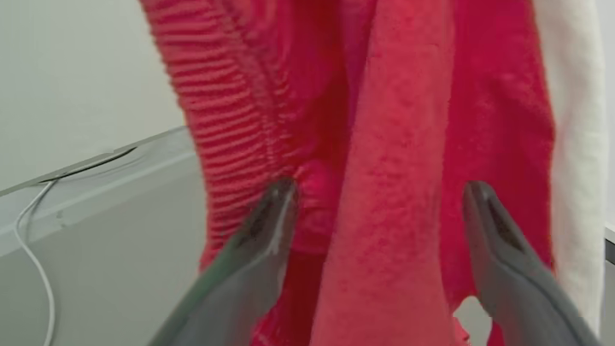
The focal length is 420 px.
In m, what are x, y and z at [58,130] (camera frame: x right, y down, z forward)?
(-0.354, -0.062, 0.658)

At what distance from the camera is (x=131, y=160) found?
78.6cm

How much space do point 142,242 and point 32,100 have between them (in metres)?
0.256

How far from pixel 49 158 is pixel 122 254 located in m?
0.169

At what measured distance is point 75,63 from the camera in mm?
651

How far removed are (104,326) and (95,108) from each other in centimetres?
34.3

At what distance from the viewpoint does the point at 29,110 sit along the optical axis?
598 millimetres

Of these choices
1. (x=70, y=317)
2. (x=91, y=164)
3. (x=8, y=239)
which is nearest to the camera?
(x=70, y=317)

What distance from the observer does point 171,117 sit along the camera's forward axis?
77.9 centimetres

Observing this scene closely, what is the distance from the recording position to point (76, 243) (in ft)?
2.140

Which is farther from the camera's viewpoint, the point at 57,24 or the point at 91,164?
the point at 91,164

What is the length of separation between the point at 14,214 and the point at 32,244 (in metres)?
0.047

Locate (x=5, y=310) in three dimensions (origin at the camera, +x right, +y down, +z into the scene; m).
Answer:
(-0.347, 0.159, 0.536)

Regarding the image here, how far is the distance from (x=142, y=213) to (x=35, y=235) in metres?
0.167

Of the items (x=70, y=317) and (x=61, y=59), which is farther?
(x=61, y=59)

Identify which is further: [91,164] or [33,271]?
[91,164]

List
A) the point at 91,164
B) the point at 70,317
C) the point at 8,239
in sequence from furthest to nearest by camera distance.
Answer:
the point at 91,164
the point at 8,239
the point at 70,317

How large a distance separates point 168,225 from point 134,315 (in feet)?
0.661

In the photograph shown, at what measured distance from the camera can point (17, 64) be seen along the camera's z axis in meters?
0.573

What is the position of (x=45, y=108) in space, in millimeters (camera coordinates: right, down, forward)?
(-352, -88, 623)

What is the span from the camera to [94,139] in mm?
735

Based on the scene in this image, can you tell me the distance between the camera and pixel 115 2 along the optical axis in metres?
0.599

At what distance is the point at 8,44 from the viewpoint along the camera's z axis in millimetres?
560
